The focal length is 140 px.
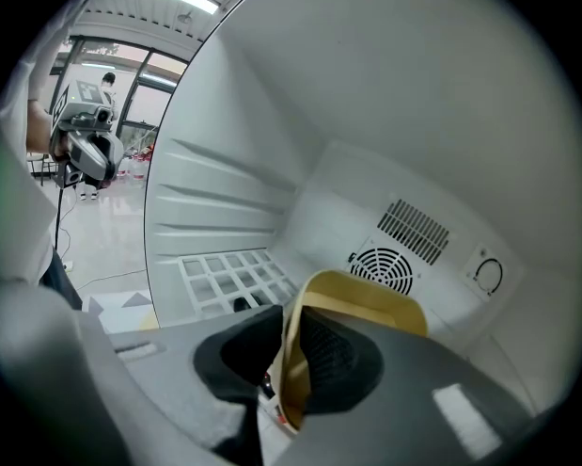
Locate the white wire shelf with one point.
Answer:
[233, 274]

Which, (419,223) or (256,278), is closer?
(419,223)

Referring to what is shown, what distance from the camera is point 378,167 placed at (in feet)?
0.53

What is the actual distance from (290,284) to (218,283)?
0.352 ft

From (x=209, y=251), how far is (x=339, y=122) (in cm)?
23.8

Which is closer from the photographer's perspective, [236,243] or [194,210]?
[194,210]

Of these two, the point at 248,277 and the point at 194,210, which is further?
the point at 248,277

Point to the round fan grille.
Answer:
(383, 265)

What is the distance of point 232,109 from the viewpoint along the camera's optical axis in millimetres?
104

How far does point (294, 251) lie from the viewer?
239 mm

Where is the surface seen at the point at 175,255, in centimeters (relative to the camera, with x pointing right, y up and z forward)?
(-14.2, -2.8, 14.5)

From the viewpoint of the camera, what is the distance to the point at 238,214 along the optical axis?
181 mm

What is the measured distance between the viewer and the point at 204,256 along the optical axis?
0.558 feet

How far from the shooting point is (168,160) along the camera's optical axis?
0.10 meters

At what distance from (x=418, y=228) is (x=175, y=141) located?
0.880 ft

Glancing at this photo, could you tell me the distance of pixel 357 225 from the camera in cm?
18.2

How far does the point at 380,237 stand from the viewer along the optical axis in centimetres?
16.4

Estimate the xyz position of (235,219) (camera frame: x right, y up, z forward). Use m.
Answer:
(-0.074, 0.018, 0.183)

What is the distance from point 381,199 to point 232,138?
0.613 feet
